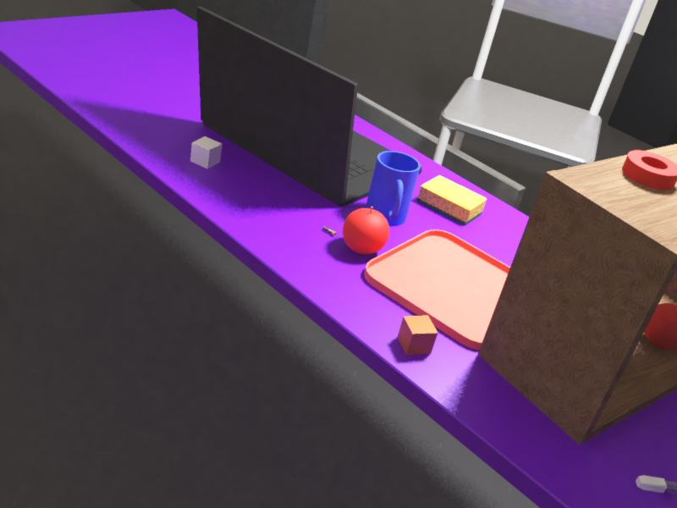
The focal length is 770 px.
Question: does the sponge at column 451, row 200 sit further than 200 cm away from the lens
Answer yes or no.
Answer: No.

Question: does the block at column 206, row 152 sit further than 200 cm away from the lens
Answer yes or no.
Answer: No.

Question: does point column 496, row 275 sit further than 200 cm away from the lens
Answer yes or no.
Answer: No.

